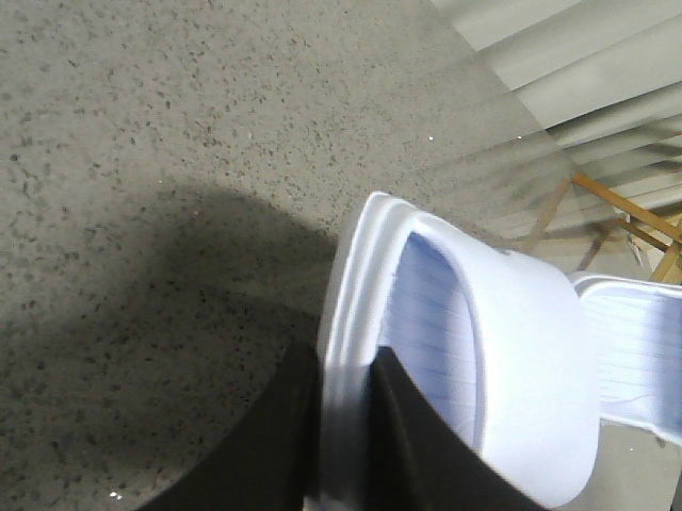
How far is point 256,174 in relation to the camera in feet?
0.77

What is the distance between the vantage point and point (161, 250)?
183 millimetres

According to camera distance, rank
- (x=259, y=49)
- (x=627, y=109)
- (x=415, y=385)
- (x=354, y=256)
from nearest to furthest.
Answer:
(x=415, y=385) < (x=354, y=256) < (x=259, y=49) < (x=627, y=109)

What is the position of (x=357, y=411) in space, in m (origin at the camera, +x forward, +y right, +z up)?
(0.098, 0.003, -0.033)

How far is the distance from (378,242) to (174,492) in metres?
0.08

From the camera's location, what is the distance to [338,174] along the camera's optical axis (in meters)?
0.29

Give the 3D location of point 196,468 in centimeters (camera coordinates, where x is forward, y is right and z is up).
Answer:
(6.9, -1.9, -3.0)

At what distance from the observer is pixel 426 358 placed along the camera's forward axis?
0.463 ft

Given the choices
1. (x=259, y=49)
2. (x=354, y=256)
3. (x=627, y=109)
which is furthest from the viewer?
(x=627, y=109)

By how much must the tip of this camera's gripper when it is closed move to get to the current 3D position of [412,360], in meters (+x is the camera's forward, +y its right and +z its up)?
(0.024, 0.019, -0.001)

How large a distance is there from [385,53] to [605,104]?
522 mm

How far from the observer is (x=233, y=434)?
0.253ft

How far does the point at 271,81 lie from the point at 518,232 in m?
0.40

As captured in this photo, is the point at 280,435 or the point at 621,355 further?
the point at 621,355

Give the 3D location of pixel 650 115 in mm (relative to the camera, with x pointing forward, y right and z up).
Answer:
(826, 481, 185)

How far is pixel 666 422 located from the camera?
28.1 cm

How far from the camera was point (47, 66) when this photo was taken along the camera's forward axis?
0.543ft

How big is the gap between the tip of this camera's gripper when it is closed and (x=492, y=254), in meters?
0.06

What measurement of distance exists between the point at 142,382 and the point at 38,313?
0.04 m

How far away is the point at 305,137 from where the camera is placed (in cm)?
27.4

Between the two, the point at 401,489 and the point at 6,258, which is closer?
the point at 401,489

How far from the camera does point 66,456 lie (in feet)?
0.47

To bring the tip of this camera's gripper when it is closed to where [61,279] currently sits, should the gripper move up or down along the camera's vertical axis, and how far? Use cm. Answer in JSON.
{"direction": "up", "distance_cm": 2.0}

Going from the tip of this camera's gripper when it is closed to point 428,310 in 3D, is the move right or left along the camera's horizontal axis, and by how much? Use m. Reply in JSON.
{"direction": "right", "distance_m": 0.024}

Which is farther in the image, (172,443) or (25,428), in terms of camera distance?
(172,443)

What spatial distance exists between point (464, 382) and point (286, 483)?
0.09m

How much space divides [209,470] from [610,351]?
258mm
